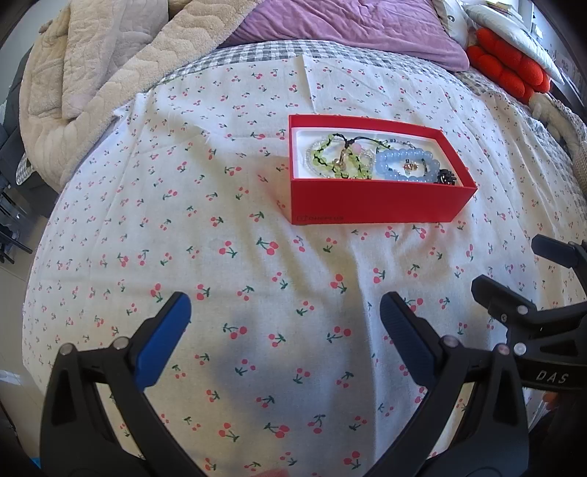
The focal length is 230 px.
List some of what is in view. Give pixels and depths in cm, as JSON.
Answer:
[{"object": "cherry-print sheet", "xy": [257, 257], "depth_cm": 18.5}]

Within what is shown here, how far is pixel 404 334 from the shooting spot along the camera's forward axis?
0.262 ft

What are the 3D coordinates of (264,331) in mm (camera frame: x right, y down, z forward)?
(-15, 75, 157)

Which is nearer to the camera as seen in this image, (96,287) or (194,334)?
(194,334)

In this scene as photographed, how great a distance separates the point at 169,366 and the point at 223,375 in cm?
4.7

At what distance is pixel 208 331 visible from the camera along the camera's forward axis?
0.513 feet

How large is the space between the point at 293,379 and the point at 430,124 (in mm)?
361

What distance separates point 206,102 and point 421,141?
1.032 ft

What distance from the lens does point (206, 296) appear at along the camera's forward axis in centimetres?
17.0

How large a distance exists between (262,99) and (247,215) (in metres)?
0.213

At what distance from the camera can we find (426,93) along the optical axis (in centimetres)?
30.0

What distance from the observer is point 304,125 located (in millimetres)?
208

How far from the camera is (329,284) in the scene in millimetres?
174

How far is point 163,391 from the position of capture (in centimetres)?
12.8

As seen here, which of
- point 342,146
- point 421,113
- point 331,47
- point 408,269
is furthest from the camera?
point 331,47

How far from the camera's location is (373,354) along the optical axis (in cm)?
14.3

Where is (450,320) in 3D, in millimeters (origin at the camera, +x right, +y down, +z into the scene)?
(146, 78, 147)

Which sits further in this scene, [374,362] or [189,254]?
[189,254]
